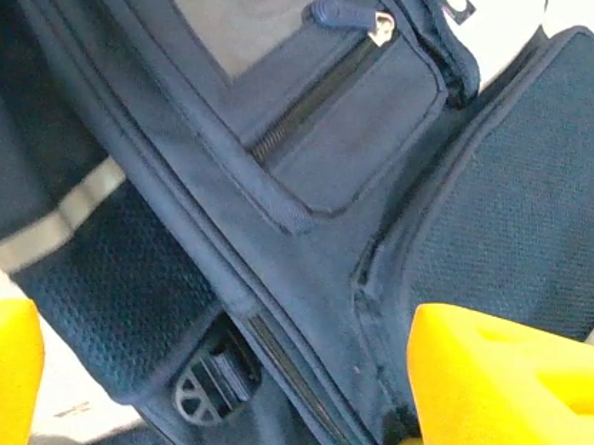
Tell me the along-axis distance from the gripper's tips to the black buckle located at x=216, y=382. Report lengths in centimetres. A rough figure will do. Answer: Roughly 8 centimetres
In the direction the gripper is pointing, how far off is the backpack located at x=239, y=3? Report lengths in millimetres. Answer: Roughly 147 millimetres
